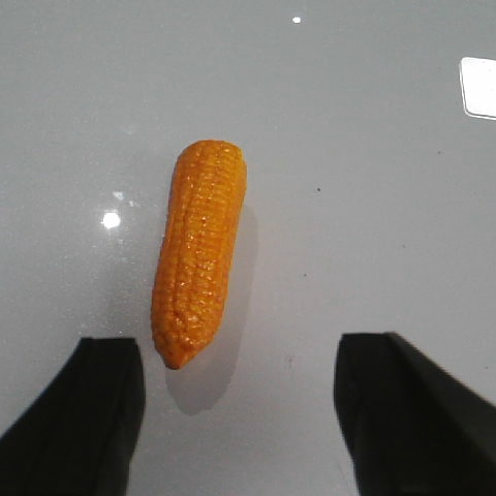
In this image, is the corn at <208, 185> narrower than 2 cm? no
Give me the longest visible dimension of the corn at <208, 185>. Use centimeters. 13.1 cm
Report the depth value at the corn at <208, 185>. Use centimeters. 28.1 cm
